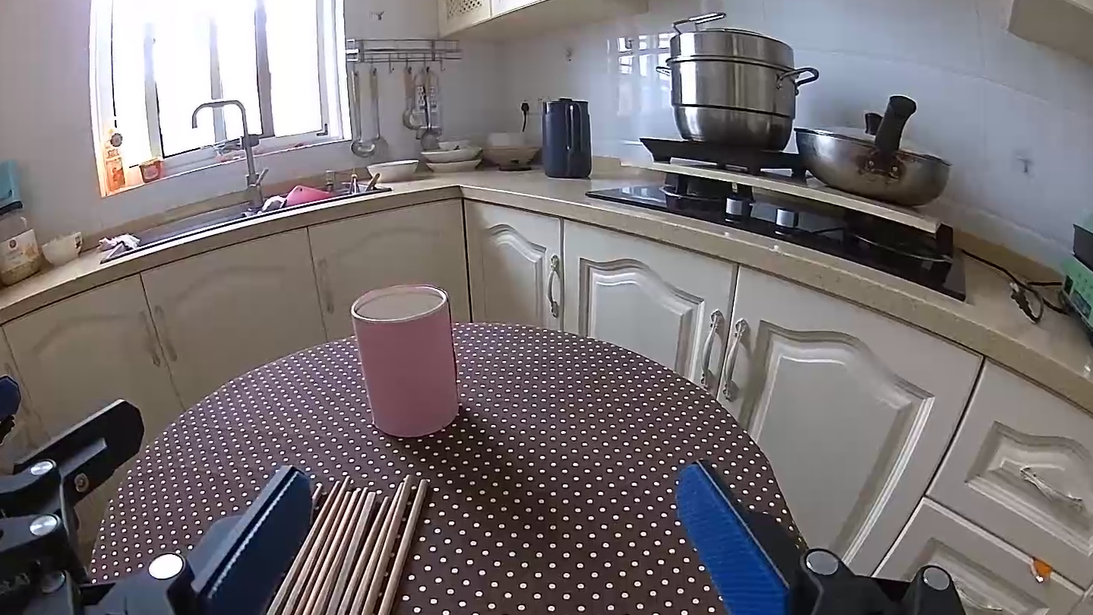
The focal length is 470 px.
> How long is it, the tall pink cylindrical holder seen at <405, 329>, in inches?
About 5.4 in, I think.
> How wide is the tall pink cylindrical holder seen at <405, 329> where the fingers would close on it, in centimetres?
That'd be about 7.9 cm.
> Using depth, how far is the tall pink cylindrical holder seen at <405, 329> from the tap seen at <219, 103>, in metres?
roughly 1.287 m
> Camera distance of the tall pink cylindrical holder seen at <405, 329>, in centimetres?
Looks like 36.0 cm.
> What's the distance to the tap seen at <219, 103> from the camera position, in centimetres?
It's about 111.9 cm away.
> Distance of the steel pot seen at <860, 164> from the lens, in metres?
Maybe 0.535 m.
